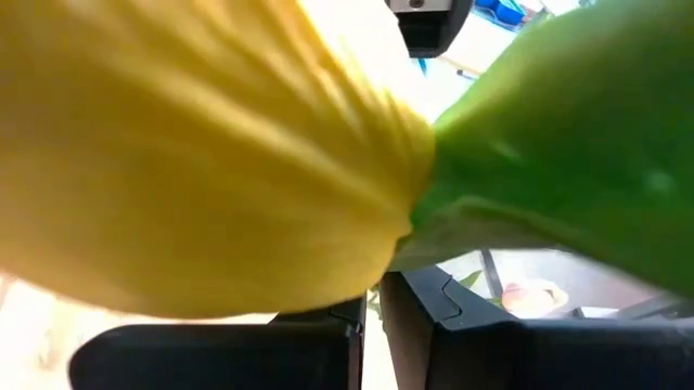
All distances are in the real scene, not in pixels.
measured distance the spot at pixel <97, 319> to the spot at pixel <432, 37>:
467 mm
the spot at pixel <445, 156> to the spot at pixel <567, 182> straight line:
20 mm
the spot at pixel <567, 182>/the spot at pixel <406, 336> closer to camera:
the spot at pixel <567, 182>
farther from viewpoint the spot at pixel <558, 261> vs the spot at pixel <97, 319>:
the spot at pixel <558, 261>
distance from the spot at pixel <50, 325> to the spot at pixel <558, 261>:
2514 mm
